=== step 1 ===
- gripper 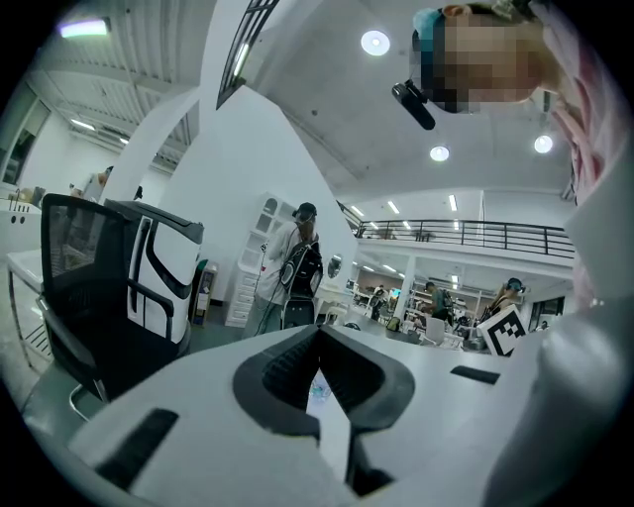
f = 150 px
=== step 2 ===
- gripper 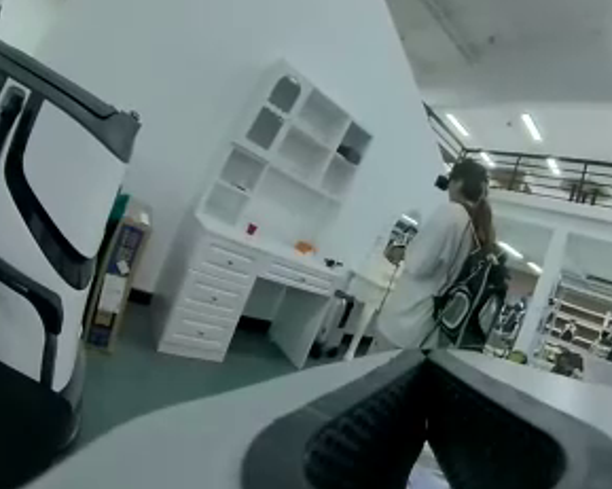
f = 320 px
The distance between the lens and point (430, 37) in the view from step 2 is 17.2 ft.
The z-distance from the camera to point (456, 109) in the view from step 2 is 20.3 ft.
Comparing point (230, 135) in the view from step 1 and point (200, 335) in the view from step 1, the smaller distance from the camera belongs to point (200, 335) in the view from step 1.
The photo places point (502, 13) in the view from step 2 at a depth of 12.7 ft.
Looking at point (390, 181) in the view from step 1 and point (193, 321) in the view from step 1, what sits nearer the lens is point (193, 321) in the view from step 1.
